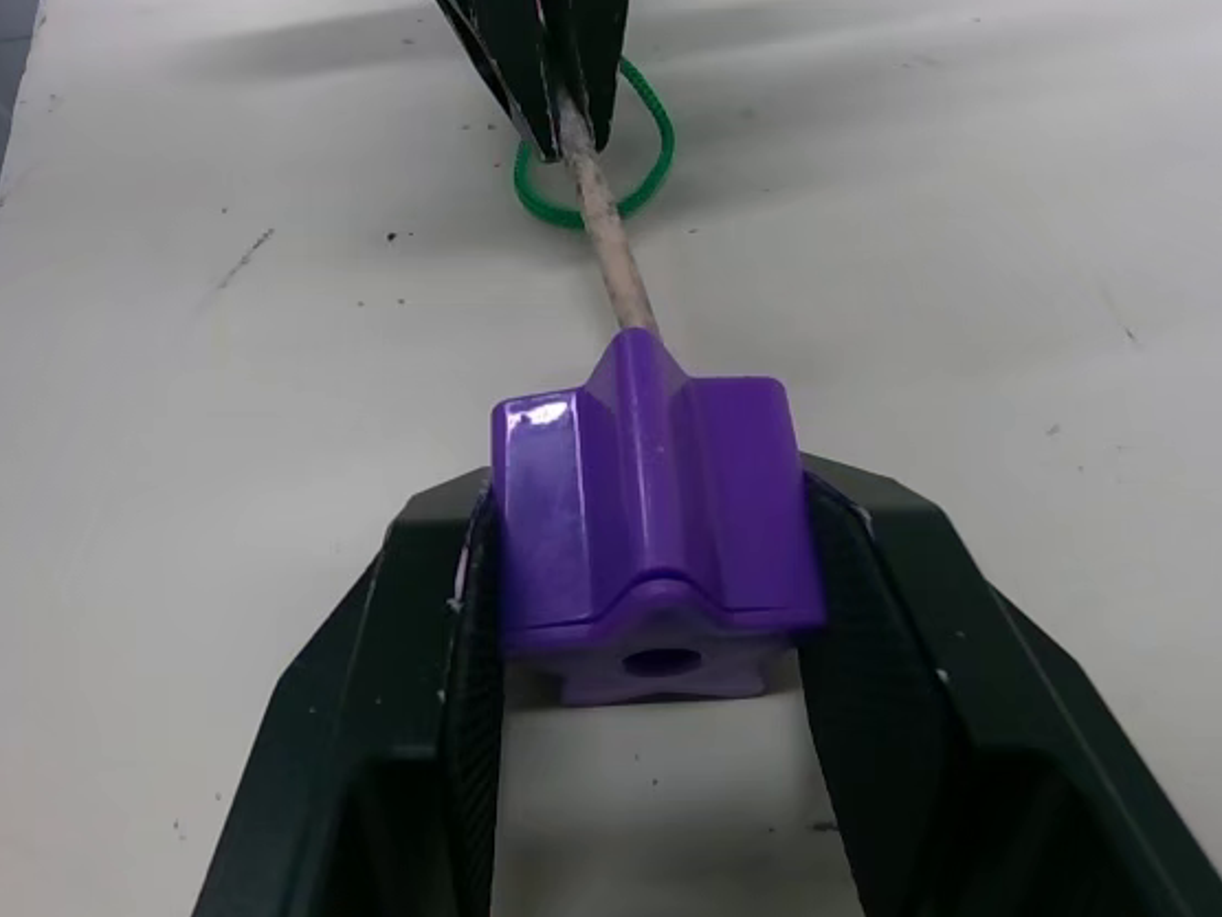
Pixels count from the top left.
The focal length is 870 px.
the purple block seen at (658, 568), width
~2.9 centimeters.
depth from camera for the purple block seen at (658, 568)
~7.3 centimeters.
